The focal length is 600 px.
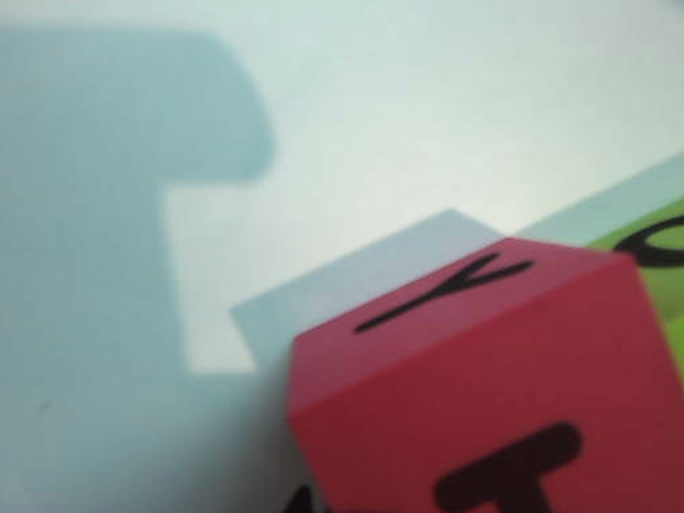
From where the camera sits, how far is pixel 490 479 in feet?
0.24

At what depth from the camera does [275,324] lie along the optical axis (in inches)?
5.03

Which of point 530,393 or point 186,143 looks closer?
point 530,393

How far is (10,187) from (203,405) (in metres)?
0.06

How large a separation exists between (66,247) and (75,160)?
0.057ft

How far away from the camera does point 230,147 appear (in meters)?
0.12

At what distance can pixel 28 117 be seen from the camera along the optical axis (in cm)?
12.2

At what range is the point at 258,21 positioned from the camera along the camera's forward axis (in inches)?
4.81

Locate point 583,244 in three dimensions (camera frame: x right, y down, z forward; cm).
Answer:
(5.2, -0.3, 12.9)

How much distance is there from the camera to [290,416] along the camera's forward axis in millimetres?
74

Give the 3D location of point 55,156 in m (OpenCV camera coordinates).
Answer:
(-0.056, -0.019, 0.123)

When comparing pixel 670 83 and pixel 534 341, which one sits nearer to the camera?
pixel 534 341

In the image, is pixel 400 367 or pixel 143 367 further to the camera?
pixel 143 367

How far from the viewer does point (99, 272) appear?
125 mm

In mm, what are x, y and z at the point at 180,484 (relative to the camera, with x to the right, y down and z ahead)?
(-34, 48, 130)

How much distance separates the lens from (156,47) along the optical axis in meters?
0.12

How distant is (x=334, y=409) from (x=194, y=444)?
6.7cm

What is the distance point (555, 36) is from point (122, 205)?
95 millimetres

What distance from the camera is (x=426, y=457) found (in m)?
0.07

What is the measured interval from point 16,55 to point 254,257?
0.06m
